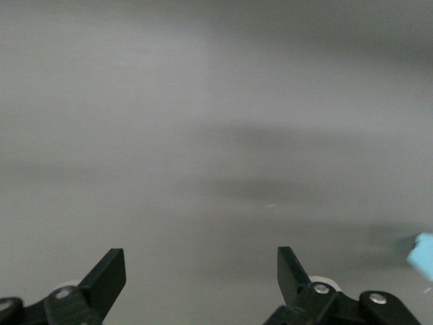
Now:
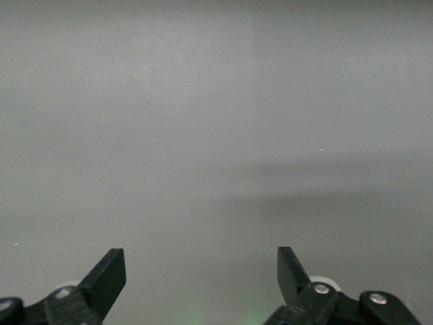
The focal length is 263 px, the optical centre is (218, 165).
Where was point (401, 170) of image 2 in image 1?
[351, 236]
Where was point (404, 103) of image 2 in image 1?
[366, 168]
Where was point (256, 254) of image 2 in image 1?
[185, 303]
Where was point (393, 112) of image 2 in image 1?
[353, 176]
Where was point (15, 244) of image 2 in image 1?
out of view
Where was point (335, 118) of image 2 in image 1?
[290, 174]
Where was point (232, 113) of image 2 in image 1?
[172, 153]
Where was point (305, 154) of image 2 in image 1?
[251, 208]
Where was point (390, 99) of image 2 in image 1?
[353, 162]
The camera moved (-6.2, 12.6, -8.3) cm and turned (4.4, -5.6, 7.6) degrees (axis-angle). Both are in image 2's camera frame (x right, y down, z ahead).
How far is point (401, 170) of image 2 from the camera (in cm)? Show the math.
In image 1: (351, 236)
Lens distortion: small
With the camera's turn undone = (351, 236) rotated by (-4.4, 5.6, -7.6) degrees = (399, 241)
Disparity in y = 241 - 170 = 71 px
Pixels from centre = 241 - 165 = 76 px
Depth = (focal length × move down - pixels from centre × move ahead) / disparity = (263 × 12.6 - 76 × (-8.3)) / 71 = (3313.8 - (-630.8)) / 71 = 3944.6 / 71 = 55.6 cm
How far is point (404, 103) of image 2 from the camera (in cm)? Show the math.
In image 1: (366, 168)
Lens distortion: small
With the camera's turn undone = (366, 168) rotated by (-4.4, 5.6, -7.6) degrees = (402, 166)
Disparity in y = 166 - 103 = 63 px
Pixels from centre = 166 - 165 = 1 px
Depth = (focal length × move down - pixels from centre × move ahead) / disparity = (263 × 12.6 - 1 × (-8.3)) / 63 = (3313.8 - (-8.3)) / 63 = 3322.1 / 63 = 52.7 cm
